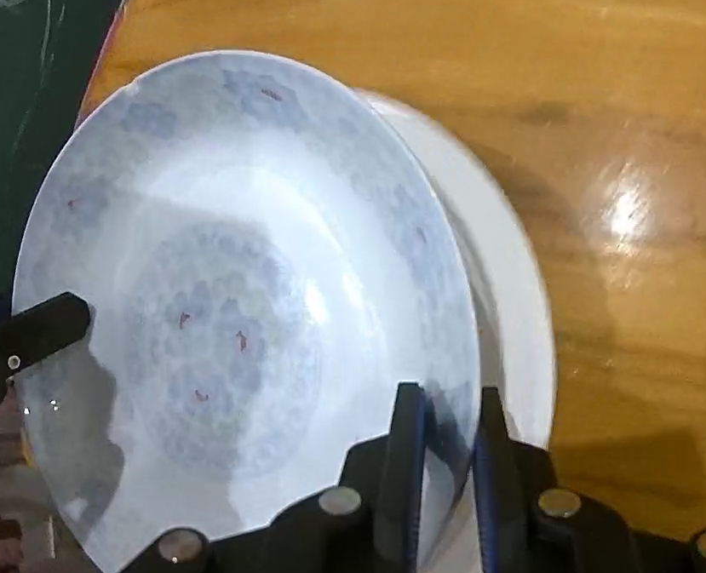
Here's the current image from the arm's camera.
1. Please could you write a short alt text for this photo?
Black gripper fingers at the rim of a floral dish, with a white dish behind it on a shiny wooden surface.
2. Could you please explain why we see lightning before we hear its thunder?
Light travels through air much faster than sound does, so the flash reaches us first.
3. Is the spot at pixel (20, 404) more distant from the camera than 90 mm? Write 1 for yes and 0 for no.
1
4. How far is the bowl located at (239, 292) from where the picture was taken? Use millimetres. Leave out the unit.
166
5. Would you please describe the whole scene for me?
A black gripper is holding the edge of a pale dish decorated with blue flowers and small red marks. A plain white dish sits behind it on a glossy, wood-grained surface. A dark green area is visible in the top left corner.
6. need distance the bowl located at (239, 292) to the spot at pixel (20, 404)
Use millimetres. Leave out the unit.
106
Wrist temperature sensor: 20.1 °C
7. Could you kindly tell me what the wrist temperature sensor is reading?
20.1 °C
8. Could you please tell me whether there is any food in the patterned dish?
No, it's empty.
